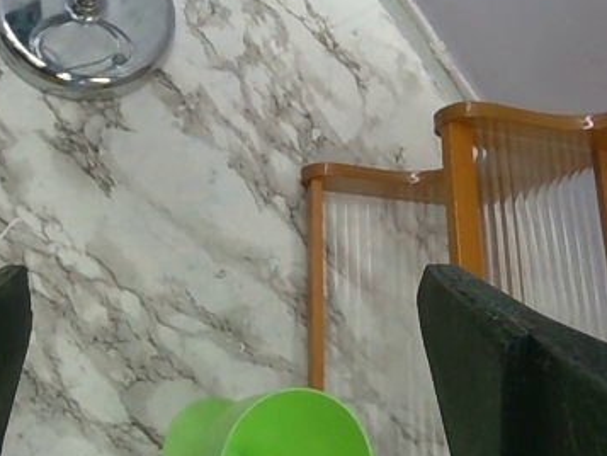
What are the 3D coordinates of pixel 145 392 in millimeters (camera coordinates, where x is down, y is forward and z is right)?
(117, 477, -113)

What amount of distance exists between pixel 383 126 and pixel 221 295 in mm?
219

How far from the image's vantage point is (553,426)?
0.089 meters

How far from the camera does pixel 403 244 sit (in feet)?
1.926

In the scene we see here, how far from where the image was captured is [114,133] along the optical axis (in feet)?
1.682

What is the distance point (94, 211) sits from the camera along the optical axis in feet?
1.616

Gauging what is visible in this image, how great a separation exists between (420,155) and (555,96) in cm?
13.0

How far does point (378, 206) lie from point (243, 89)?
15.4 centimetres

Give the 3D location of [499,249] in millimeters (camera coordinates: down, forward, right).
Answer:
(18, 613, 174)

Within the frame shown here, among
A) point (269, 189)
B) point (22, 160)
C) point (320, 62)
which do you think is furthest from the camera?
point (320, 62)

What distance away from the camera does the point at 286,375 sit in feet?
1.706

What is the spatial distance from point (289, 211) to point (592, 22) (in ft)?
0.947

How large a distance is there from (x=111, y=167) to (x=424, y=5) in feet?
1.174

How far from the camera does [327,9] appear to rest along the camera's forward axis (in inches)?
24.39

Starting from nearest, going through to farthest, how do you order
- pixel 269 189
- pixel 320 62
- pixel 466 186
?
1. pixel 466 186
2. pixel 269 189
3. pixel 320 62

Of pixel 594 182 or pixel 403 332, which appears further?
pixel 403 332

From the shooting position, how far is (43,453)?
442 mm

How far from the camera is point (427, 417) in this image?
556 mm

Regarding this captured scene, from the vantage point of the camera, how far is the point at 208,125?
1.787ft

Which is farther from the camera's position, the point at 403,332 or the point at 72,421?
the point at 403,332

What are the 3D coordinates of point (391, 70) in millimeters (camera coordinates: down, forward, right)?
(-148, 631, 83)

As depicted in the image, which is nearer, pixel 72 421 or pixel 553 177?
pixel 72 421

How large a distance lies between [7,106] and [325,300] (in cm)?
28.9
